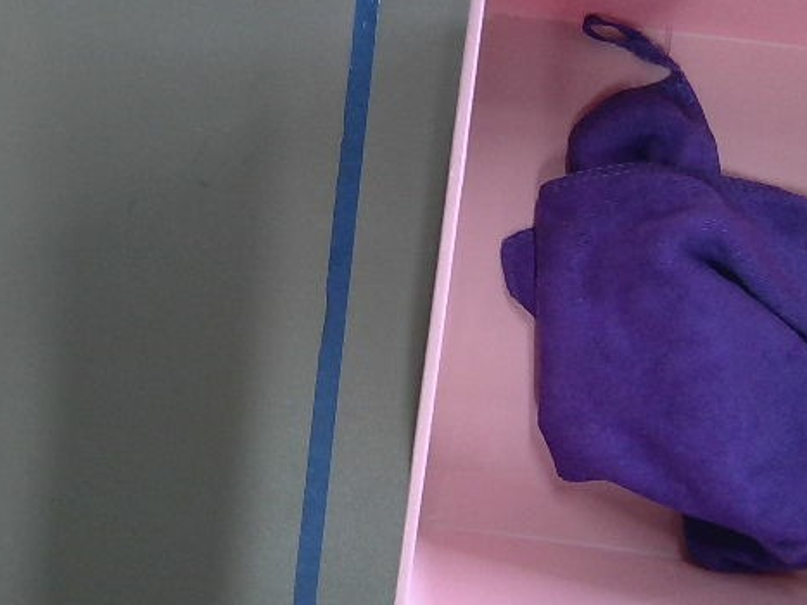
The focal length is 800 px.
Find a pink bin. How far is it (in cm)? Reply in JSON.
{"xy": [455, 351], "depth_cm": 34.8}
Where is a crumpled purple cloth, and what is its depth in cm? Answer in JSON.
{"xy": [705, 369], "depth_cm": 30.8}
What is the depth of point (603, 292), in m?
0.322
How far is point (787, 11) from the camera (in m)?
0.308
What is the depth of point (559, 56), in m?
0.342
